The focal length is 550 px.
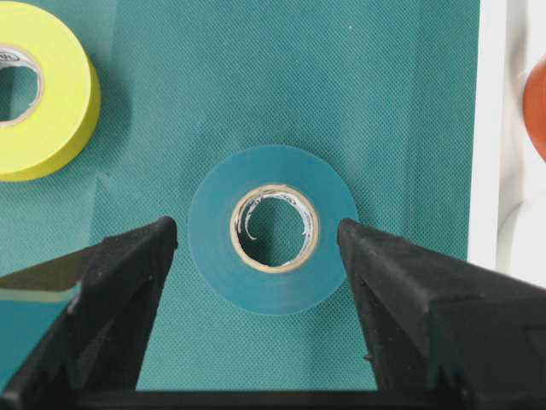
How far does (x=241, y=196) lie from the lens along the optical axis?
0.757 feet

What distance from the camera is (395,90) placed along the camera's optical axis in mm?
260

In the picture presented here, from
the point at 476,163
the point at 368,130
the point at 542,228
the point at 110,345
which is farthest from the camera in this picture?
the point at 368,130

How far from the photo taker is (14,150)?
0.22 metres

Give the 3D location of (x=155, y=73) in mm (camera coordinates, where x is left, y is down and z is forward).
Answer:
(52, -63, 252)

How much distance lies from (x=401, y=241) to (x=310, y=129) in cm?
13.4

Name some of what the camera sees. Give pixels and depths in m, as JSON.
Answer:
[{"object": "teal roll", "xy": [273, 229], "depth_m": 0.246}]

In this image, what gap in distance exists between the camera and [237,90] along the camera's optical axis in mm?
254

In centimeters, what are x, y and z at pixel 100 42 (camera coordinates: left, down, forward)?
(7.7, -7.7, 25.2)

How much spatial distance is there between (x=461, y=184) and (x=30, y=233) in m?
0.19

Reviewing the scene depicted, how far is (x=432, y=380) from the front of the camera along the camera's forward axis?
0.311 ft

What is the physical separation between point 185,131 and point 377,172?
0.09 m

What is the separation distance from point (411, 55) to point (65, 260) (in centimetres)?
20.4

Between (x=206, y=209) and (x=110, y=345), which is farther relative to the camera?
(x=206, y=209)

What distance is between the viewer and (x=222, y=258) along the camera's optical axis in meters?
0.23

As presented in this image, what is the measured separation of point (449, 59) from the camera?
0.26 meters

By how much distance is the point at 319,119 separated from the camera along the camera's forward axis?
0.26 m

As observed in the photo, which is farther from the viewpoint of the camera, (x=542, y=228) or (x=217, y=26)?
(x=217, y=26)
